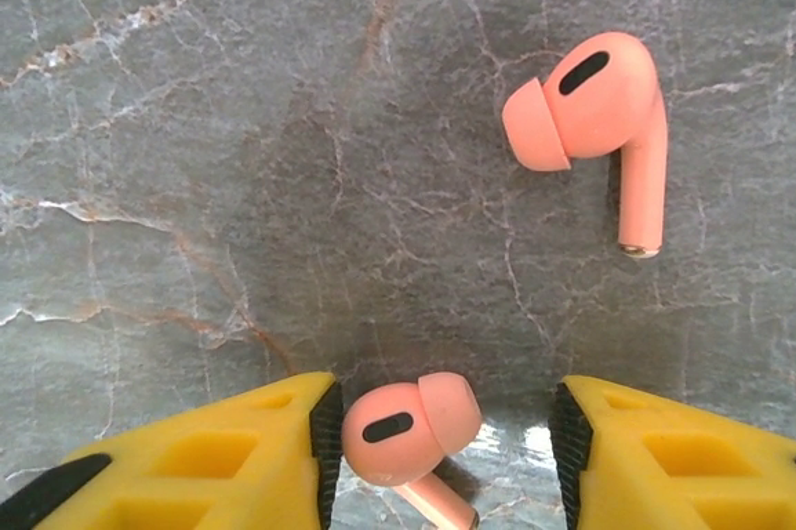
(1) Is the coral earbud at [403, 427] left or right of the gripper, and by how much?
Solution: 0.7cm left
